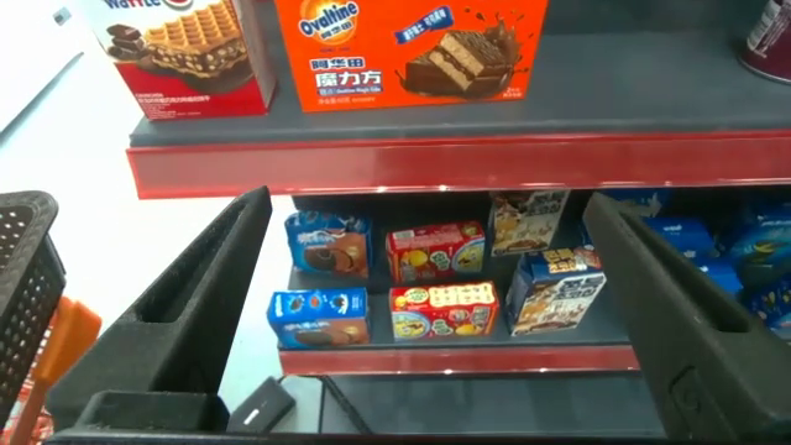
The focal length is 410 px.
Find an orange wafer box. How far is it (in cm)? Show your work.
Location: (404, 53)
Edges: (289, 56), (534, 56)
Apparent size = 534 − 289 = 245 px
Actual size ≈ 17.2 cm
Distance from the camera = focal length × actual size / apparent size = 410 × 17.2 / 245 = 28.8 cm
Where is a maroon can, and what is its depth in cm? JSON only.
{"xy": [768, 51], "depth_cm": 32.7}
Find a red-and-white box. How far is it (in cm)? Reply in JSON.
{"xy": [195, 73], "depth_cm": 28.9}
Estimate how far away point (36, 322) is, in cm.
33.0
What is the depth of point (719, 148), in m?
0.30
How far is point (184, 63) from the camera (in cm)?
28.3
